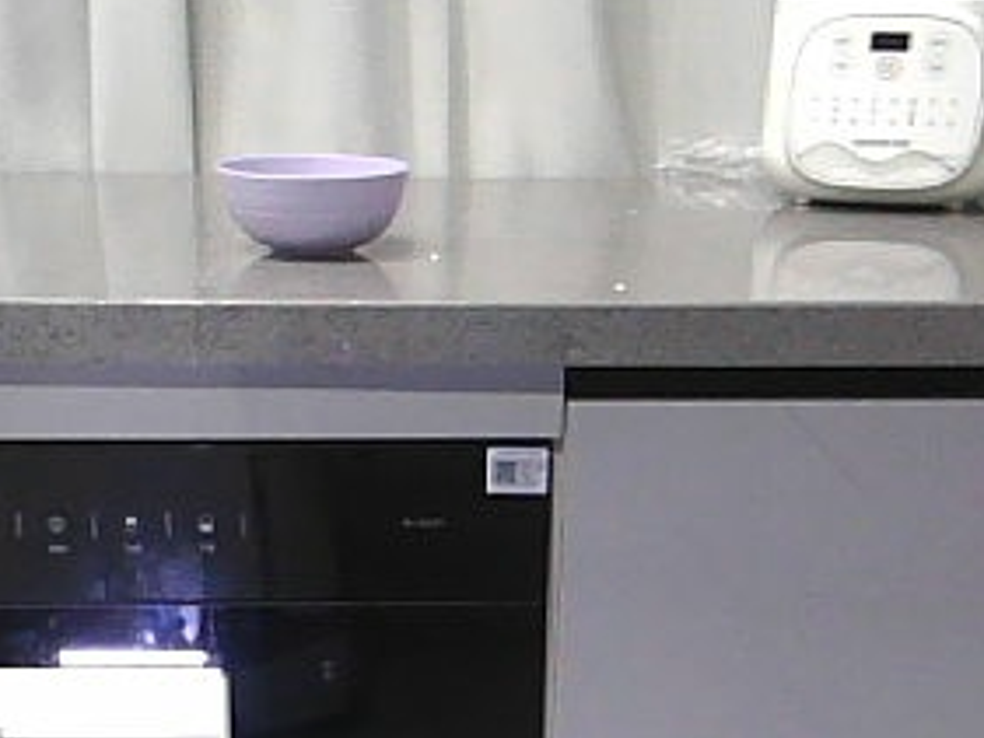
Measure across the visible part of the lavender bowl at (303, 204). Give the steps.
True span ~ 11.2 cm
Endpoints: (229, 204), (397, 204)
Span in the image = 397 - 229 = 168 px
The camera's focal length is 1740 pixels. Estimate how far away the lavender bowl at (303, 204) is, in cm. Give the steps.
Depth = focal length * true span / span in the image = 1740 * 11.2 / 168 = 116.0 cm
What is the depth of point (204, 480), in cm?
110.3
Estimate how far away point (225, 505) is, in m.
1.109
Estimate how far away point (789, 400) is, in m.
1.089
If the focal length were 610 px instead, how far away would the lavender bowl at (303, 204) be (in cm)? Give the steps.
Depth = focal length * true span / span in the image = 610 * 11.2 / 168 = 40.7 cm
